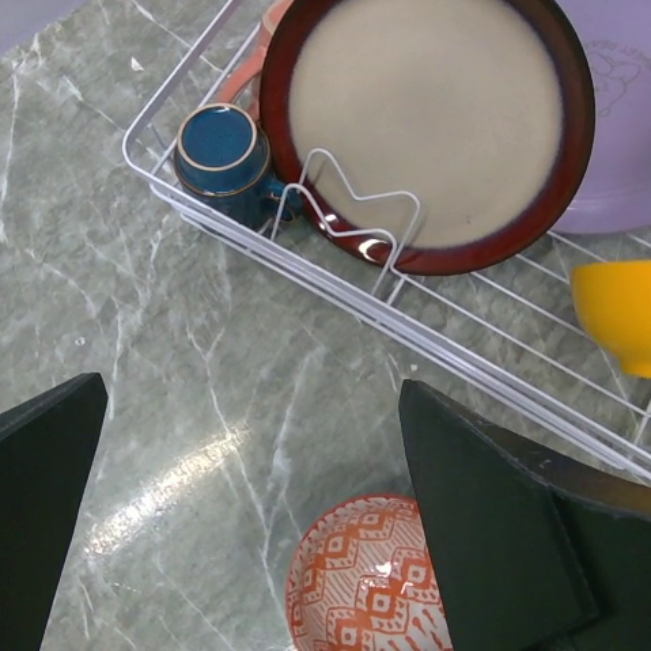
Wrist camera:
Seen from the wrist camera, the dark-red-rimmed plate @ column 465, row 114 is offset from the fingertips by 5 inches right.
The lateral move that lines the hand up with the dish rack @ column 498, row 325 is 7 inches right.
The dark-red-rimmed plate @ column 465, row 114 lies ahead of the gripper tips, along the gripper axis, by 8 inches.
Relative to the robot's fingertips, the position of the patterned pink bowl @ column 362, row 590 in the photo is lower.
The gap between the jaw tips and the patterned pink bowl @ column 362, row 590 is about 11 inches.
